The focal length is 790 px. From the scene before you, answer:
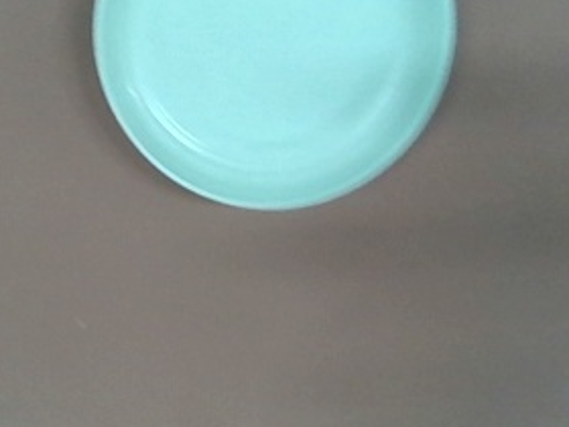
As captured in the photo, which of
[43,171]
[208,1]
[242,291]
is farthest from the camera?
[242,291]

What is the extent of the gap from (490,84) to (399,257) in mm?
122

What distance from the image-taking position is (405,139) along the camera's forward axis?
464mm

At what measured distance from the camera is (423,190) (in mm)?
505

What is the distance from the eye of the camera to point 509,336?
551 mm

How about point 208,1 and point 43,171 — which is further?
point 43,171

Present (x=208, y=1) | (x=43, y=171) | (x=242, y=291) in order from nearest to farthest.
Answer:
1. (x=208, y=1)
2. (x=43, y=171)
3. (x=242, y=291)

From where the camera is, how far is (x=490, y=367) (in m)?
0.559

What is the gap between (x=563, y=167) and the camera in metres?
0.511

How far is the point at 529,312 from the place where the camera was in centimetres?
54.6

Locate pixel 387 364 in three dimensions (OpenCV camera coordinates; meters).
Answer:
(0.070, 0.104, 0.549)

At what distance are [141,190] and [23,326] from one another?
0.411 ft

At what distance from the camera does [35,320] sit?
50.8 centimetres

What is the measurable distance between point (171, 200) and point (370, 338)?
0.548 ft

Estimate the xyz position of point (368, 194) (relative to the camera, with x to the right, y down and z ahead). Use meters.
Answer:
(0.052, -0.012, 0.502)

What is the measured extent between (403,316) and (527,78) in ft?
0.564

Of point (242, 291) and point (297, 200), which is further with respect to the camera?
point (242, 291)

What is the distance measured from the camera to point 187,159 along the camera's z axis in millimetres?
467

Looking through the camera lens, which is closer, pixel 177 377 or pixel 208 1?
pixel 208 1

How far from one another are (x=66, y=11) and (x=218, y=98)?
101 millimetres

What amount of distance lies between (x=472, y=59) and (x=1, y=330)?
345 mm

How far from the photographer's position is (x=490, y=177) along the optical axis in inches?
19.98

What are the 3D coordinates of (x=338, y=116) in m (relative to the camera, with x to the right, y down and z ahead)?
(0.031, -0.058, 0.477)
